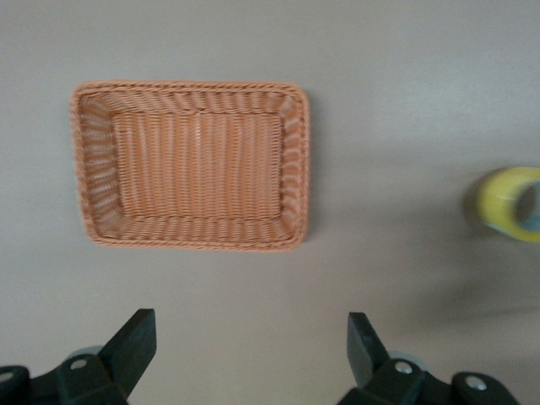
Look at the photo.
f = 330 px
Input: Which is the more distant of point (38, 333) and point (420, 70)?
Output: point (38, 333)
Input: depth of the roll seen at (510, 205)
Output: approx. 19.2 inches
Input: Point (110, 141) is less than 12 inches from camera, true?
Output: no
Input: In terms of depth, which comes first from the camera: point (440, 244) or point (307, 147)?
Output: point (307, 147)
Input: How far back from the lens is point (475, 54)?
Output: approx. 19.6 inches
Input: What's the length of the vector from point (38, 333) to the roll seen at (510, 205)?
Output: approx. 33.2 inches
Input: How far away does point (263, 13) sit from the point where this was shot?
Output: approx. 19.6 inches
